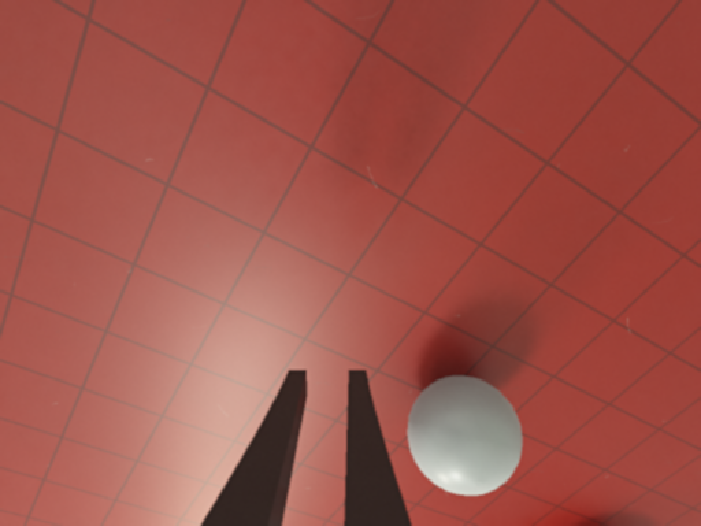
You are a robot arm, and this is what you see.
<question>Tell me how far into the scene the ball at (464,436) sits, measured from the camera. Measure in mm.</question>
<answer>202 mm</answer>
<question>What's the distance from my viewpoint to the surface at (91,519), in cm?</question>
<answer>30 cm</answer>
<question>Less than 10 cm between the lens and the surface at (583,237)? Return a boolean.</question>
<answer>false</answer>
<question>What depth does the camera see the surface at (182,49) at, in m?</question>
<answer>0.16 m</answer>
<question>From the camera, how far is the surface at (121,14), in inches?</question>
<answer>6 in</answer>
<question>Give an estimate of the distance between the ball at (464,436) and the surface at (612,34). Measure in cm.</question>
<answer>17 cm</answer>
